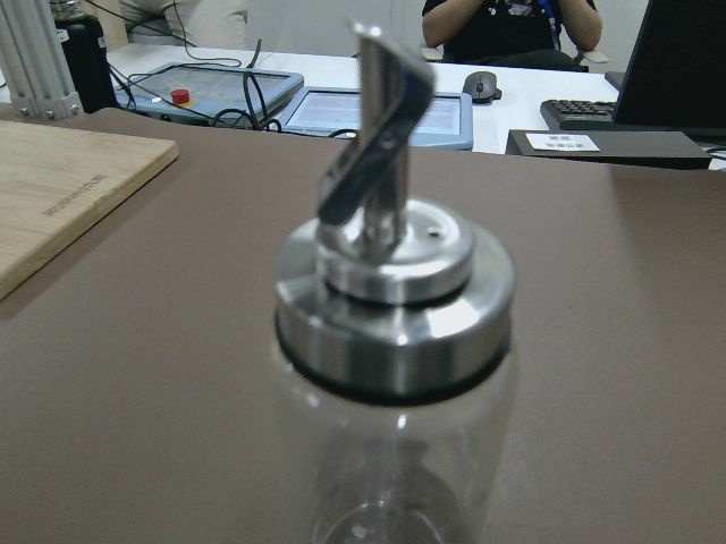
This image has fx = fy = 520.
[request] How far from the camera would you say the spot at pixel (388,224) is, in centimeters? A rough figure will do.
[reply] It's about 16 cm away.
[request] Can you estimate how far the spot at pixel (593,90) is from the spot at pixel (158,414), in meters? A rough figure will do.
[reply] 1.02 m
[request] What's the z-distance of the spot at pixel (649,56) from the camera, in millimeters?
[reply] I'd say 494 mm.
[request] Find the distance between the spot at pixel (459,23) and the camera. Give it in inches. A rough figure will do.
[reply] It's about 64 in away.
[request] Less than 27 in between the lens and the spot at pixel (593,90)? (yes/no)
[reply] No
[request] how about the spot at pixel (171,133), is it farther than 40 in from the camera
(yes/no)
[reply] No
